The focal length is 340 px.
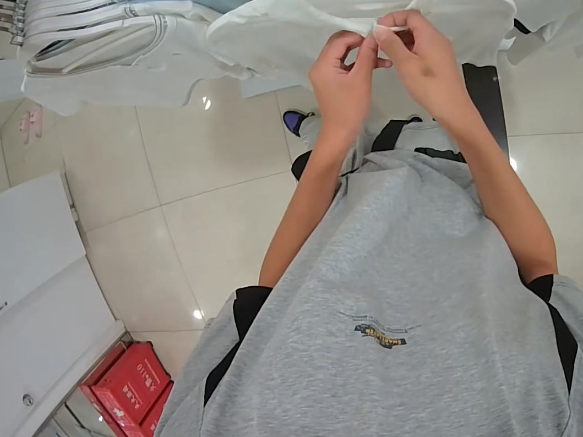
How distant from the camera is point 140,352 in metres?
1.91

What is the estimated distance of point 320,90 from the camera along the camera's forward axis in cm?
34.8

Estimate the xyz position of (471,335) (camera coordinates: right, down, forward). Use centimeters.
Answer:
(12.5, 8.1, 20.3)

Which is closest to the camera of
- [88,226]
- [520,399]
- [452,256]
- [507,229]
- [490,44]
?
[520,399]

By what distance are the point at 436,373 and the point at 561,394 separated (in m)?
0.10

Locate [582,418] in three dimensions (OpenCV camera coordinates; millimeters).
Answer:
(195, 134, 135)

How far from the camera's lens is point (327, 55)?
0.33m

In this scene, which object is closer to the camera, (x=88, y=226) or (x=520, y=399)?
(x=520, y=399)

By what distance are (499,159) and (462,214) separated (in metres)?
0.09

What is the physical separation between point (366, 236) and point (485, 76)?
1319mm

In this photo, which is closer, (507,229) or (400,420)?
(400,420)

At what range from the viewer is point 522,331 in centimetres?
20.6

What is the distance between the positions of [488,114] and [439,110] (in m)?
1.16

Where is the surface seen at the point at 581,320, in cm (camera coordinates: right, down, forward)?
(27.4, 9.2, 22.4)

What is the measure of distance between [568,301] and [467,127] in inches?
8.27

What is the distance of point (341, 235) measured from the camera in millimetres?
283

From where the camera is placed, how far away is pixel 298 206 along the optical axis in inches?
16.24

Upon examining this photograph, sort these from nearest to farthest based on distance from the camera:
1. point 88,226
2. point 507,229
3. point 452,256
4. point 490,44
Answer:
point 452,256 < point 507,229 < point 490,44 < point 88,226

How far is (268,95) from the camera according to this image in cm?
165.7

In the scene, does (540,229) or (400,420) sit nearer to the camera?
(400,420)

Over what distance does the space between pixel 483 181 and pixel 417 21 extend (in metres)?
0.19

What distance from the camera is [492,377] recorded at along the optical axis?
0.17 m

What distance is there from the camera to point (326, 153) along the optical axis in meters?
0.38
